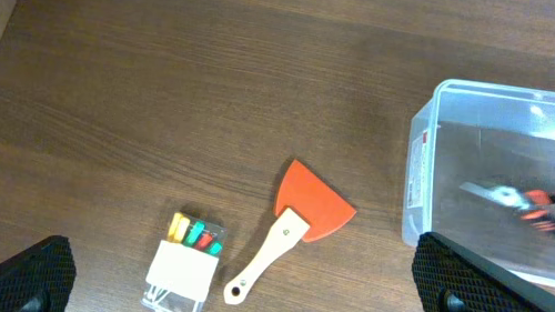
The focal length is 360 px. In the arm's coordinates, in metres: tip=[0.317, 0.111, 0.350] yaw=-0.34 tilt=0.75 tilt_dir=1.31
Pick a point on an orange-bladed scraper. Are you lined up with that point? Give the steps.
Orange-bladed scraper: at (313, 212)
Going straight down, the gripper lands at: (265, 238)
Offset right in the picture ≈ 0.058 m
Offset up in the picture ≈ 0.031 m
Picture right, in the arm's axes = (cos(yaw), sin(yaw)) = (cos(-0.34), sin(-0.34)) = (0.943, -0.333)
Picture up, in the arm's axes = (-sin(yaw), cos(yaw)) = (0.333, 0.943)
Move = offset right × picture right + offset up × picture up = 0.058 × (0.943, -0.333) + 0.031 × (0.333, 0.943) = (0.065, 0.010) m
New position = tip + move = (0.317, 0.111) + (0.065, 0.010) = (0.382, 0.121) m
Distance to move = √(0.065² + 0.010²) = 0.066 m
Lined up (within 0.02 m)? 0.066 ≥ 0.02, so no
